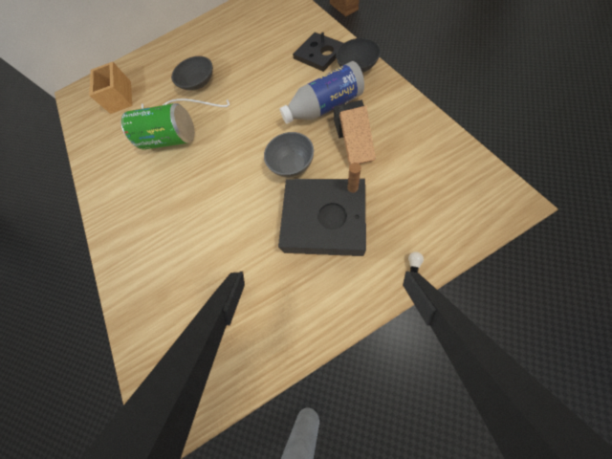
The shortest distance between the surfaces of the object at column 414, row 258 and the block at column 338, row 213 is 6.5 cm.
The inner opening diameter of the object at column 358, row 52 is 8.6 cm.
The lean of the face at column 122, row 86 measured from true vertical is 0 deg.
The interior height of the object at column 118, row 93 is 4.3 cm.
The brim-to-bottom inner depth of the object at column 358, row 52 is 2.8 cm.
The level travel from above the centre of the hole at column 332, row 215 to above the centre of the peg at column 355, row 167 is 5.7 cm.
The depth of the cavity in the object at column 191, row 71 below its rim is 2.3 cm.
